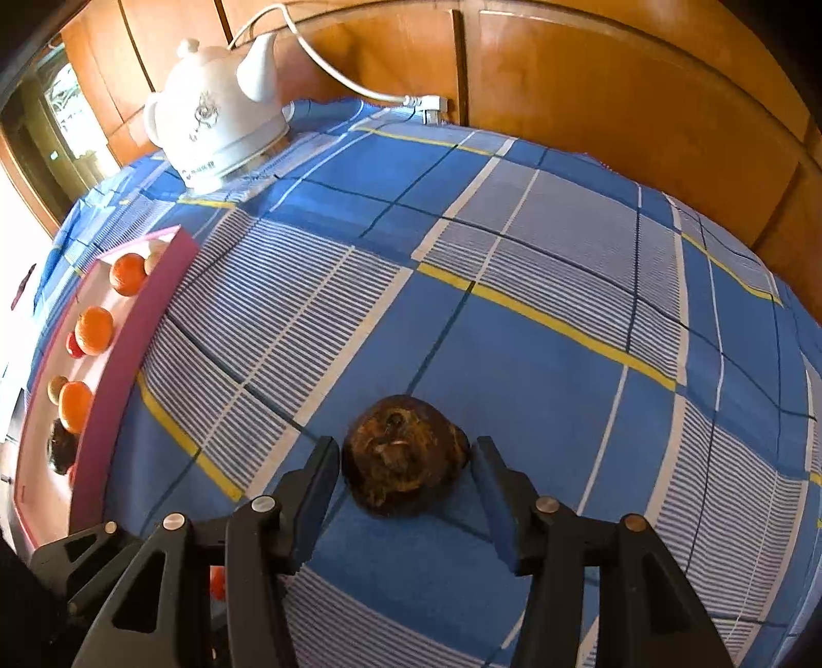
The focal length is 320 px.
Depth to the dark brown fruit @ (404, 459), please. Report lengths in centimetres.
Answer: It's about 11 centimetres away.
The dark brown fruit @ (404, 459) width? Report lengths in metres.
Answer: It measures about 0.04 metres.
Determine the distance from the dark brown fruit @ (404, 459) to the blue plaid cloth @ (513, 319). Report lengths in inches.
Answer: Roughly 4 inches.
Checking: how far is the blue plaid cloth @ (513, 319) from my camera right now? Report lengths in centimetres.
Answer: Roughly 16 centimetres from the viewpoint.
